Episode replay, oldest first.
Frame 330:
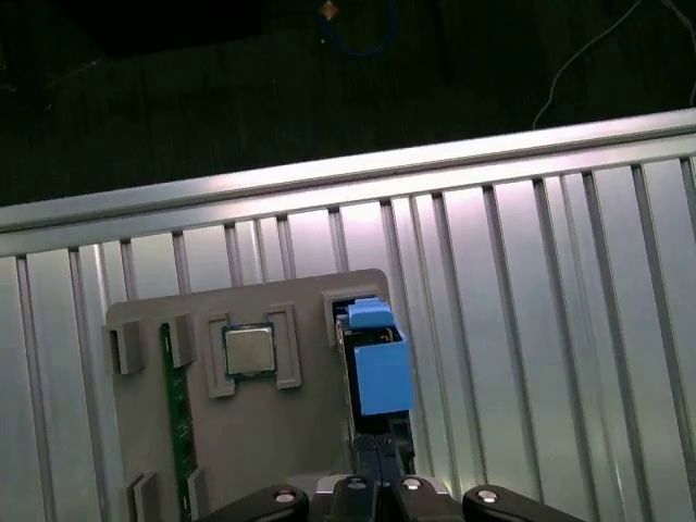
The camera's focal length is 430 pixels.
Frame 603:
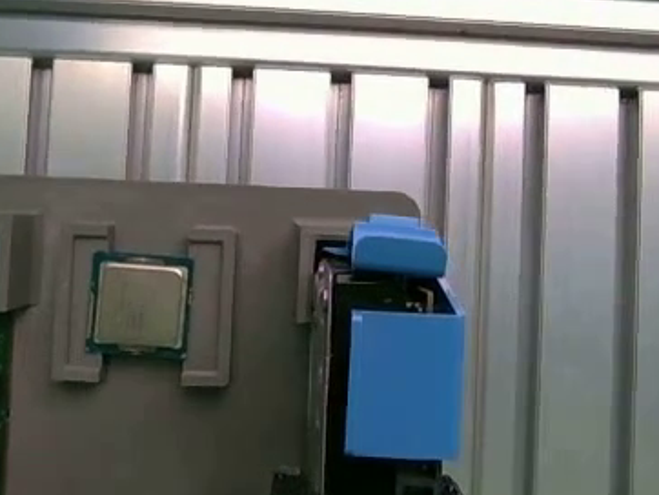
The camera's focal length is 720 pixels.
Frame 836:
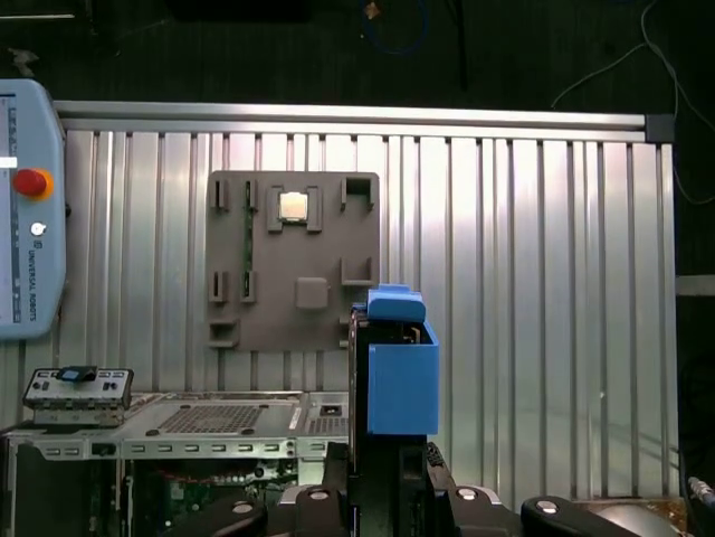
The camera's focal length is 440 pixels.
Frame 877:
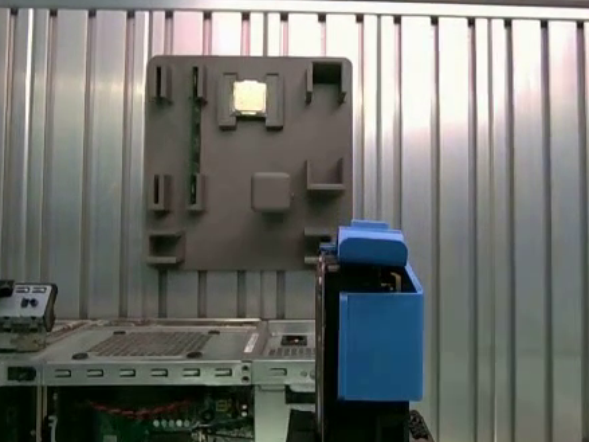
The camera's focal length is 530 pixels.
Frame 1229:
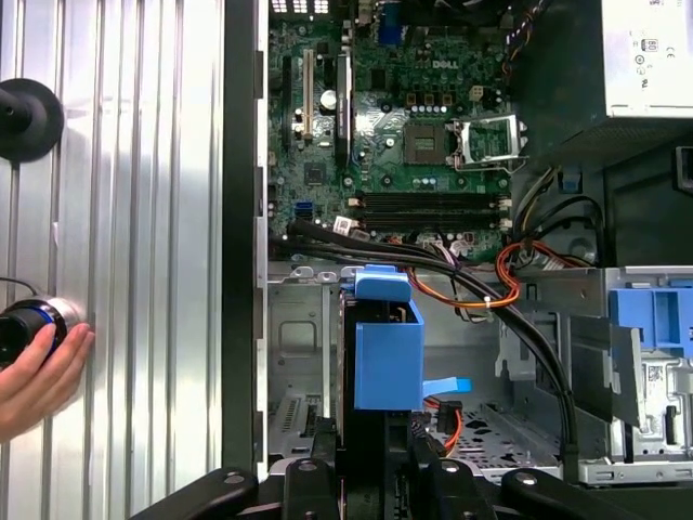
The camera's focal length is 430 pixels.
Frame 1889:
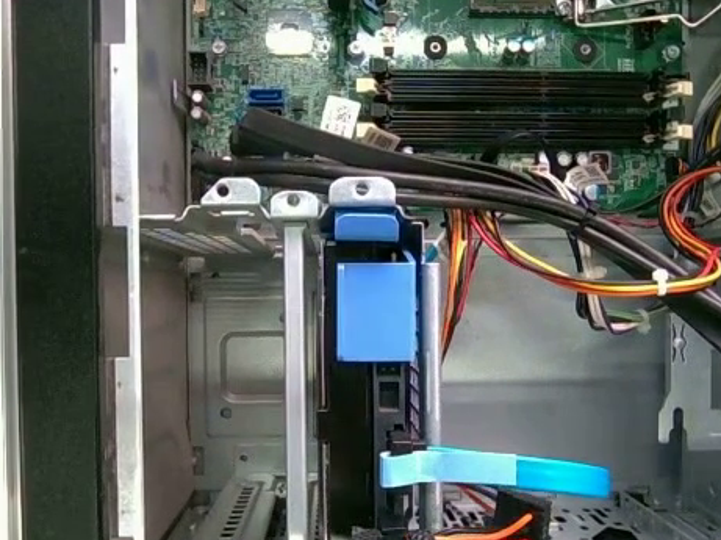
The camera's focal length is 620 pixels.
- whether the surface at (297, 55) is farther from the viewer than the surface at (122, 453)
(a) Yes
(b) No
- (a) Yes
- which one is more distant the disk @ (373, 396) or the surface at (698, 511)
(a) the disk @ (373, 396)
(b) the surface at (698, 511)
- (b) the surface at (698, 511)
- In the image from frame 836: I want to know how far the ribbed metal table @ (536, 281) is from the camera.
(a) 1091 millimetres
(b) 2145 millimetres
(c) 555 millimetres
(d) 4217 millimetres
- (c) 555 millimetres
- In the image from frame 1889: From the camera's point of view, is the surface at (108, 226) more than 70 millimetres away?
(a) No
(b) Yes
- (b) Yes
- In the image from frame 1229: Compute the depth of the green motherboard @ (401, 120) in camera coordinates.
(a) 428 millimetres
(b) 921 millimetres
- (a) 428 millimetres
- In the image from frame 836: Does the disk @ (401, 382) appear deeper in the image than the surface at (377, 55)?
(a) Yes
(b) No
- (b) No
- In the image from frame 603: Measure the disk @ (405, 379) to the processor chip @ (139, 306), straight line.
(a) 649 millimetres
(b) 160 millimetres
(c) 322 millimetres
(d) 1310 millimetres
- (b) 160 millimetres
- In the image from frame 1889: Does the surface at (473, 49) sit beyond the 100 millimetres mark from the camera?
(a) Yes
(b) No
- (a) Yes
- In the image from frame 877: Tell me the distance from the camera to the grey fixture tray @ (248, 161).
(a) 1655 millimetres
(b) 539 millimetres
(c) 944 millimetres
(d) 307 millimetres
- (b) 539 millimetres
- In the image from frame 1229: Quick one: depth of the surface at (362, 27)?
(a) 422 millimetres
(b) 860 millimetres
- (a) 422 millimetres
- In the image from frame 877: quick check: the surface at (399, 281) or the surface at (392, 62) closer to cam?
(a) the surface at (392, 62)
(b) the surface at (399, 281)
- (b) the surface at (399, 281)
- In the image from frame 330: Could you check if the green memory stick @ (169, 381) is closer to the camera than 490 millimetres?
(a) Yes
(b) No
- (a) Yes
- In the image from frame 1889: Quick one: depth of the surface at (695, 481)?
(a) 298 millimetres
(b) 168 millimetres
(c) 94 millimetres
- (a) 298 millimetres
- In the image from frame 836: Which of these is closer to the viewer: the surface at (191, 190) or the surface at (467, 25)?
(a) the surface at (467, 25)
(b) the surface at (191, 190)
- (b) the surface at (191, 190)
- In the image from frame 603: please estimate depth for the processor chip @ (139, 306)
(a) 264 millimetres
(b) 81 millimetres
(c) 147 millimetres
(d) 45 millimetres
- (a) 264 millimetres
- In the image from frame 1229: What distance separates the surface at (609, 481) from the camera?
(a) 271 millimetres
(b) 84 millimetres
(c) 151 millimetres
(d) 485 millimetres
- (a) 271 millimetres
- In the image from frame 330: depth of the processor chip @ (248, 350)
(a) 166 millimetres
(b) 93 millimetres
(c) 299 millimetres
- (c) 299 millimetres
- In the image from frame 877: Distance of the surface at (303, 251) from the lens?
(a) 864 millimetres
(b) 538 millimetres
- (b) 538 millimetres
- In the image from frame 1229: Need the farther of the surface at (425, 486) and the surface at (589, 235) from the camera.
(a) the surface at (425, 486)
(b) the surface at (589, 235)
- (b) the surface at (589, 235)
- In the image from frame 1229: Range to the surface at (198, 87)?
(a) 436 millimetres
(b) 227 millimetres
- (a) 436 millimetres
